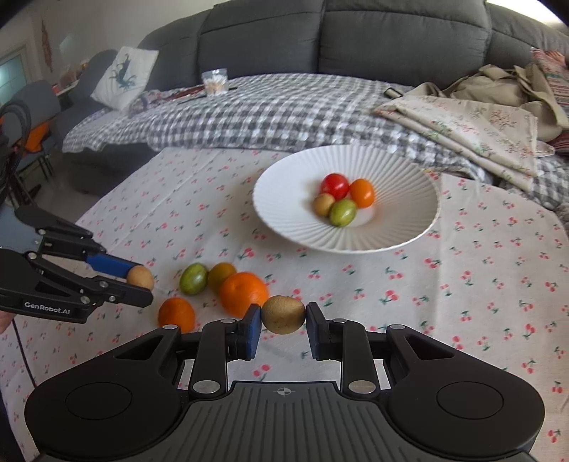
Tell me the distance from the viewpoint to the dark grey sofa at [356, 43]. A rough figure will do. Don't use digits.
Six hundred fifty-three millimetres
Find the distance between the similar brown fruit at [283, 315] and the camera. A rough figure will do. Don't use digits.
One hundred thirty millimetres
From this vantage point, how far off is the spot at [251, 231]? A rough figure will do. Don't use digits.
Three hundred seven millimetres
Compare the spot at [70, 277] with the spot at [90, 219]: which one is closer to the camera?
The spot at [70, 277]
How far are the similar brown fruit at [283, 315] and the dark grey sofa at [356, 43] from each other? A rough figure will do. Don't use digits.
Eight hundred ninety-six millimetres
Need depth of the spot at [208, 197] from the camera. A rough figure will do. Don't use digits.
Three hundred eighty-one millimetres
I need the actual distance from the spot at [90, 219] to the spot at [251, 231], not the on-screen one. A rough figure will do. Don't use digits.
Three hundred thirty-eight millimetres
